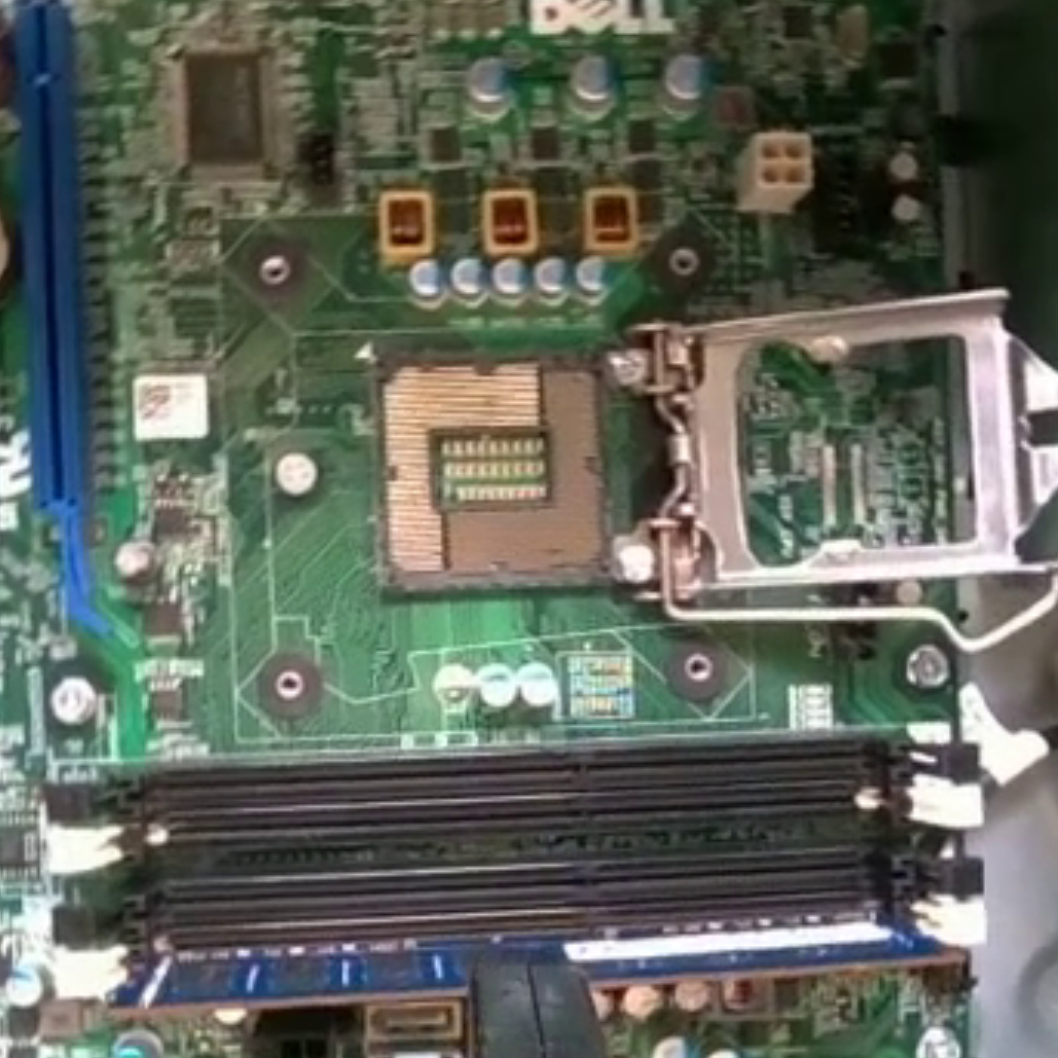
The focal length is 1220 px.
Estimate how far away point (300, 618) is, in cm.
22.2
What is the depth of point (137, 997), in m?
0.200
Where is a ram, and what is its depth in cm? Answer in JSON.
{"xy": [322, 967], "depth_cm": 20.4}
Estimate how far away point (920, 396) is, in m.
0.226
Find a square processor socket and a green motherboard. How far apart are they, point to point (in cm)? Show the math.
Square processor socket: pixel (504, 461), depth: about 22.2 cm
Green motherboard: pixel (288, 646), depth: about 22.2 cm
Gap across the image: about 5.2 cm
Depth gap = 22.2 - 22.2 = 0.0 cm
Straight-line distance = sqrt(gap across the image^2 + depth gap^2) = sqrt(5.2^2 + 0.0^2) = 5.2 cm
